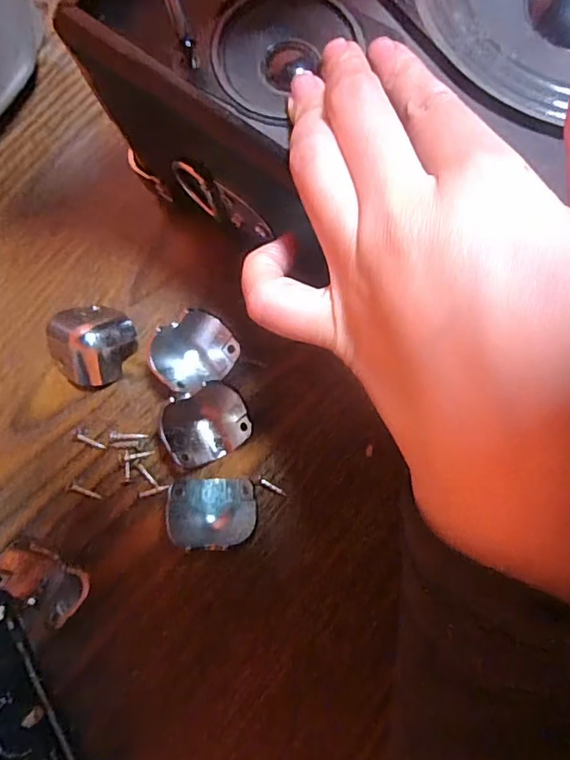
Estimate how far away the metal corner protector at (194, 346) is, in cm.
22.5
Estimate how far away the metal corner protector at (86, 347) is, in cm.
22.7
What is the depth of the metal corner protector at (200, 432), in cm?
22.1
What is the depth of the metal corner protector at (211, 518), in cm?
21.1
